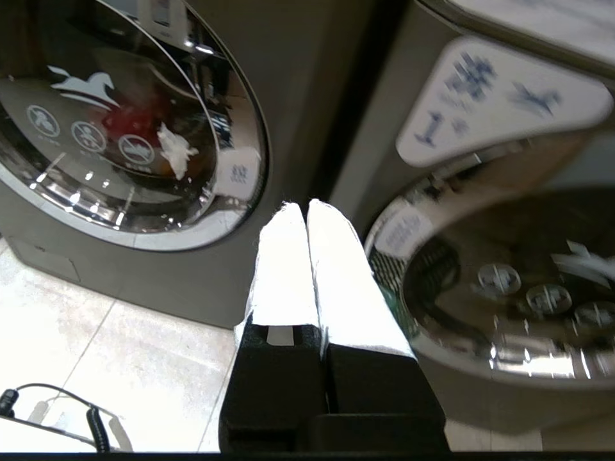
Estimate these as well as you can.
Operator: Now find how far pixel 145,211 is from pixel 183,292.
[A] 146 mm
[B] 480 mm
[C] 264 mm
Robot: C
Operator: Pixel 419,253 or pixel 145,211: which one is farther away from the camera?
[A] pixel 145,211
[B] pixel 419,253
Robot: A
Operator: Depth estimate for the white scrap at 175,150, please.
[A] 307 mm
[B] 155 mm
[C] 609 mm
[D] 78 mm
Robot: C
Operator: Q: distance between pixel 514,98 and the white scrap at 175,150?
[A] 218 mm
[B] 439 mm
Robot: B
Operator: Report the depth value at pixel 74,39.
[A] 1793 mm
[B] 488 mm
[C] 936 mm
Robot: B
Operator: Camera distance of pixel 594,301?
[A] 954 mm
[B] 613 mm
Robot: B
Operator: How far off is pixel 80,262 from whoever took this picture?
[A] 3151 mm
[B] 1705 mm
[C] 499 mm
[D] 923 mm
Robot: D
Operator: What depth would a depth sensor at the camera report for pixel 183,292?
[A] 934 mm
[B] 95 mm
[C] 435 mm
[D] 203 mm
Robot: A
